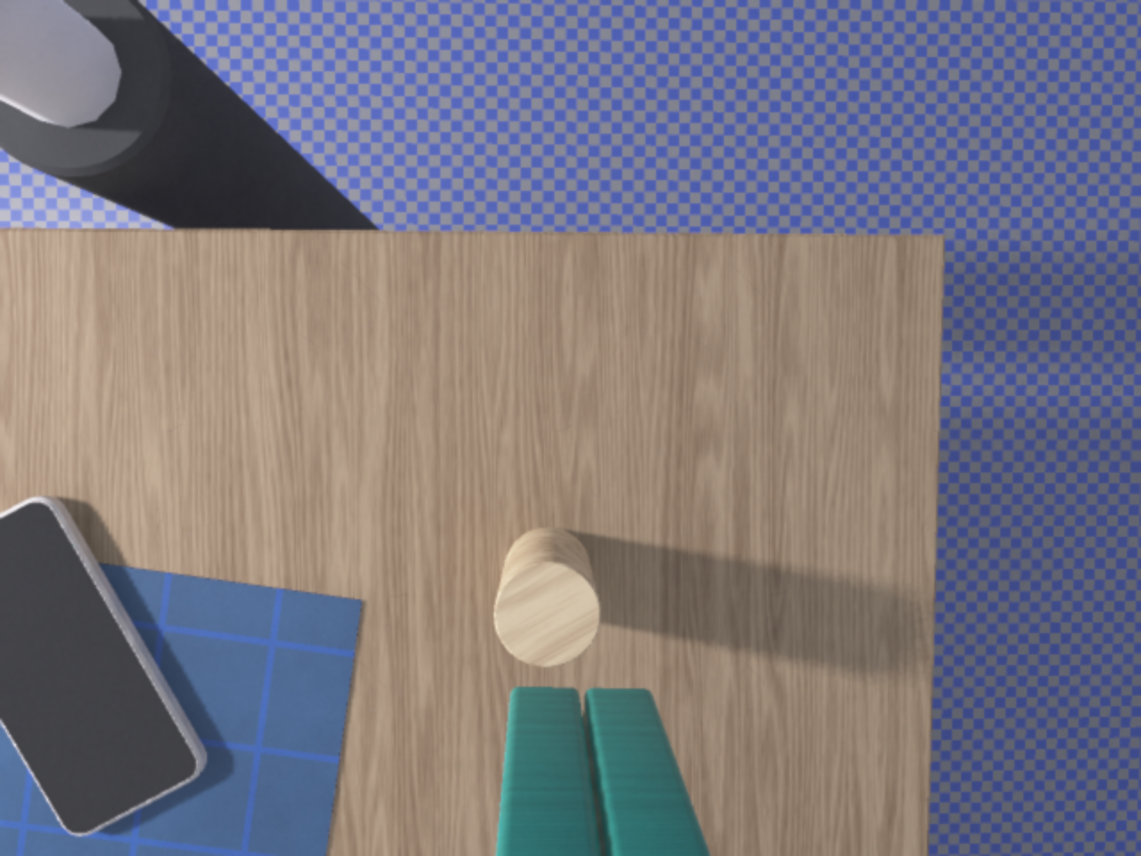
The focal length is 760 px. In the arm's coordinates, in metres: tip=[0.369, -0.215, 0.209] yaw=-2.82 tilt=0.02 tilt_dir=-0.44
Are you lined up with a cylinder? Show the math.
Cylinder: at (548, 600)
Going straight down, the gripper lands at: (560, 517)
Offset right in the picture ≈ -0.006 m
Offset up in the picture ≈ -0.020 m
Picture right, in the arm's axes = (cos(yaw), sin(yaw)) = (cos(-2.82), sin(-2.82)) = (-0.949, -0.316)
Picture up, in the arm's axes = (-sin(yaw), cos(yaw)) = (0.316, -0.949)
Move = offset right × picture right + offset up × picture up = -0.006 × (-0.949, -0.316) + (-0.020) × (0.316, -0.949) = (-0.001, 0.021) m
New position = tip + move = (0.369, -0.215) + (-0.001, 0.021) = (0.368, -0.194) m
Length of the move = √((-0.001)² + 0.021²) = 0.021 m
Lined up (within 0.02 m)? 0.021 ≥ 0.02, so no
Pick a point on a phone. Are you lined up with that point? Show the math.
Phone: at (82, 678)
Going straight down, the gripper lands at: (560, 517)
Offset right in the picture ≈ -0.224 m
Offset up in the picture ≈ -0.084 m
Picture right, in the arm's axes = (cos(yaw), sin(yaw)) = (cos(-2.82), sin(-2.82)) = (-0.949, -0.316)
Picture up, in the arm's axes = (-sin(yaw), cos(yaw)) = (0.316, -0.949)
Move = offset right × picture right + offset up × picture up = -0.224 × (-0.949, -0.316) + (-0.084) × (0.316, -0.949) = (0.186, 0.150) m
New position = tip + move = (0.369, -0.215) + (0.186, 0.150) = (0.555, -0.065) m
Length of the move = √(0.186² + 0.150²) = 0.239 m
Lined up (within 0.02 m)? 0.239 ≥ 0.02, so no
